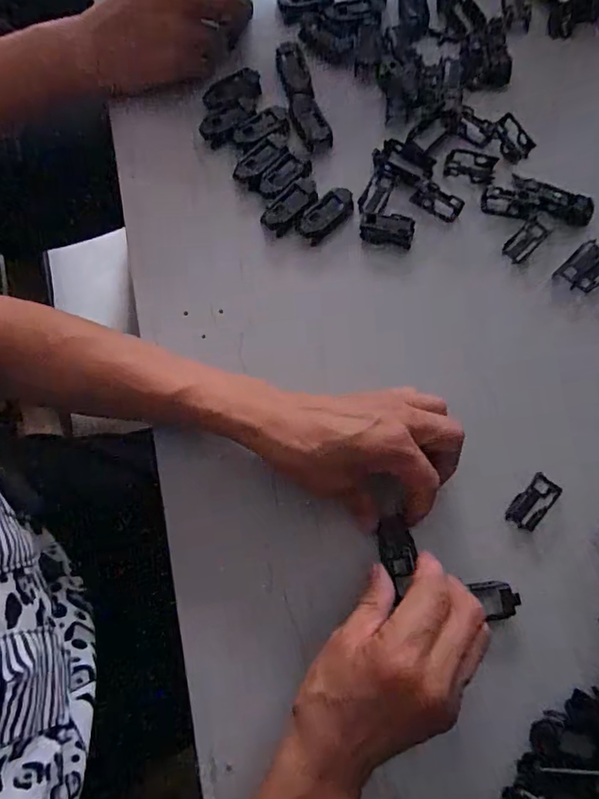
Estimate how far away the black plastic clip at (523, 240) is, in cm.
39.1
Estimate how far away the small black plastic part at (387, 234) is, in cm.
38.8
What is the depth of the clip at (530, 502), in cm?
34.5
